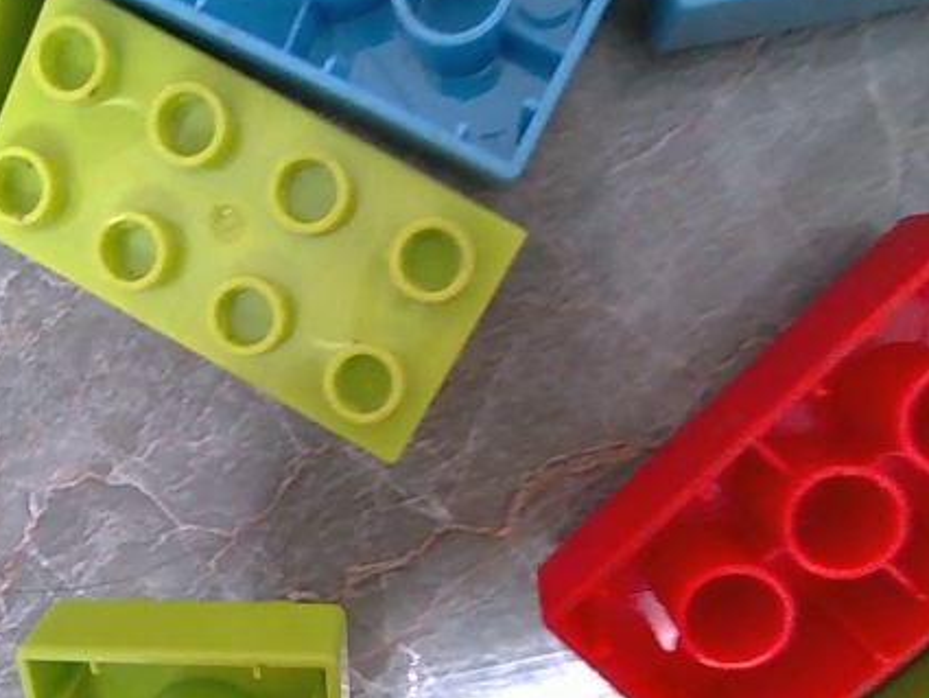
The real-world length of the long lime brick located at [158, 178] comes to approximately 6.3 cm.
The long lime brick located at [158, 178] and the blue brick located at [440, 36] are 3.7 cm apart.
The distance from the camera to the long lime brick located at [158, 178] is 10.3 cm.
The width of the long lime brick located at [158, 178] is 3.1 cm.
